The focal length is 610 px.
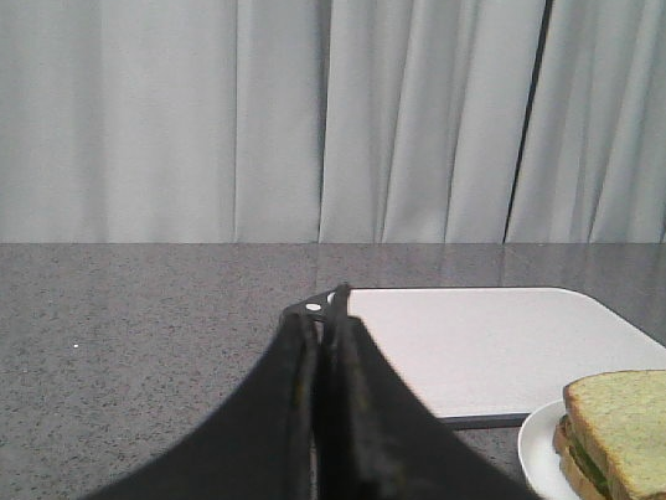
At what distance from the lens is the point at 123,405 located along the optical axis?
450mm

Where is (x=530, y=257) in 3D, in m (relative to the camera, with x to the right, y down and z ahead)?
(0.272, 0.010, 0.845)

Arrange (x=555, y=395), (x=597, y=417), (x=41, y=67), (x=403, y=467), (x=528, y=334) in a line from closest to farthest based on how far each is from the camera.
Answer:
(x=403, y=467), (x=597, y=417), (x=555, y=395), (x=528, y=334), (x=41, y=67)

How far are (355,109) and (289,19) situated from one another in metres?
0.138

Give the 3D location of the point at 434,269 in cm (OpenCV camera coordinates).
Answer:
(12.8, 2.5, 77.1)

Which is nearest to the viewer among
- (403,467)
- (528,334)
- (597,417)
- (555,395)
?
(403,467)

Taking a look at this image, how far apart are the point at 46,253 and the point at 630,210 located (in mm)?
823

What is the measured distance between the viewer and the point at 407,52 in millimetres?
777

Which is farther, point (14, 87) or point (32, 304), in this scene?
point (14, 87)

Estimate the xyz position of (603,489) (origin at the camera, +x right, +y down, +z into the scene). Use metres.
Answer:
(0.156, 0.138, 0.363)

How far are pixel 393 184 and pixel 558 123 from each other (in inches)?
9.91

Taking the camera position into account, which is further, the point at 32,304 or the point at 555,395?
the point at 32,304

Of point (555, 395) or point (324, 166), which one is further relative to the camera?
point (324, 166)

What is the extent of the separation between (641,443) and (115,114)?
638 millimetres

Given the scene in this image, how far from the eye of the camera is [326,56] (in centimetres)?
75.6

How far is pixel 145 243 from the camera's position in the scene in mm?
788

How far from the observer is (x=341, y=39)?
29.36 inches

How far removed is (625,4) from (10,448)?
2.822 ft

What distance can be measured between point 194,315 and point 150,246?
218 millimetres

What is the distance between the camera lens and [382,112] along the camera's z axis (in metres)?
0.800

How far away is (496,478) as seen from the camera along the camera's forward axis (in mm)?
69

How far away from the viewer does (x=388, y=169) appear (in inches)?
32.71

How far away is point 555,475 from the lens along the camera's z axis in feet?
1.317
